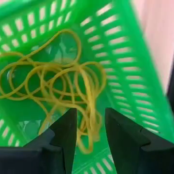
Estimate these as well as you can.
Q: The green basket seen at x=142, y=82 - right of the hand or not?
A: Yes.
